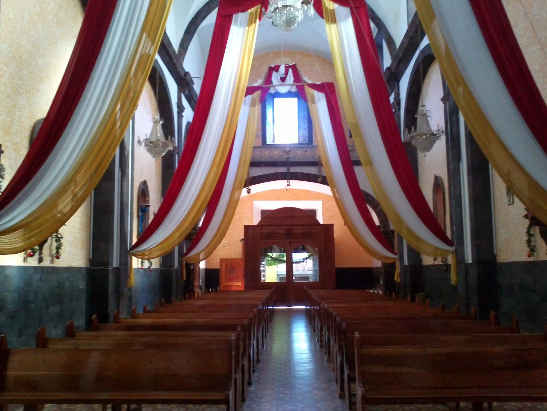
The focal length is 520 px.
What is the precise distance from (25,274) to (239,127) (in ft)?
14.1

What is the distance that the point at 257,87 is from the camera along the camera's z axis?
32.3 feet

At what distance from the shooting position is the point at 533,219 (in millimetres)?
6063

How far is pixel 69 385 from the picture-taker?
396 cm

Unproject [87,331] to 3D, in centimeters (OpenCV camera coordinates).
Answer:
(-190, 128, 535)

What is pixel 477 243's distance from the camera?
8416 millimetres

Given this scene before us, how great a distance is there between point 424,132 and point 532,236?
2.61 meters

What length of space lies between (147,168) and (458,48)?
8557 mm

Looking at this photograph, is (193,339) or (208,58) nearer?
(193,339)

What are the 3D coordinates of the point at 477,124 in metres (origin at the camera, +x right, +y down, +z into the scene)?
(1.60, -0.63, 4.09)

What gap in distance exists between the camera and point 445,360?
3933mm

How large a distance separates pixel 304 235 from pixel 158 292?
7335mm

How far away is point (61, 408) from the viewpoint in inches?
196

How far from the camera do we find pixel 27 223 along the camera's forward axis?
3910mm

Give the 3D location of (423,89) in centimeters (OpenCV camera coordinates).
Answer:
(344, -267, 1202)

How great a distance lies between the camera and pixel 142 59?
4578 millimetres

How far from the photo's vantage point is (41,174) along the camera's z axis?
4.01 metres

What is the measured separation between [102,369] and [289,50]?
15.5 m

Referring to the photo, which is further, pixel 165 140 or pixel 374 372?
pixel 165 140

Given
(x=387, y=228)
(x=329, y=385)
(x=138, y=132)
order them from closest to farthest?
(x=329, y=385), (x=138, y=132), (x=387, y=228)

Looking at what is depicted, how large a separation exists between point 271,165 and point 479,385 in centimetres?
1285

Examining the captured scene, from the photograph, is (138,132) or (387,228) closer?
(138,132)

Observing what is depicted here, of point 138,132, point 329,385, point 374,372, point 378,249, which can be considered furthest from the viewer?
point 138,132
